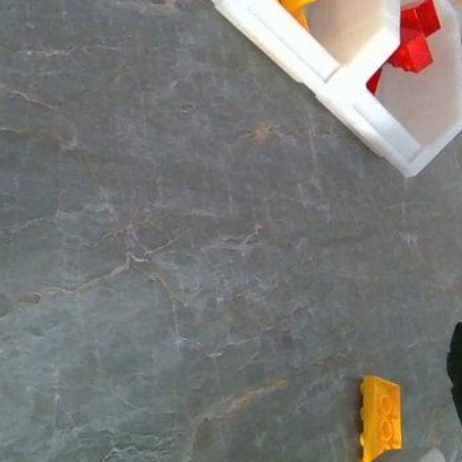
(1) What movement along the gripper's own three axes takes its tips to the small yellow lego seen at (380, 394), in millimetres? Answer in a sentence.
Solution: It's 135 mm to the right, 238 mm down and 189 mm forward.
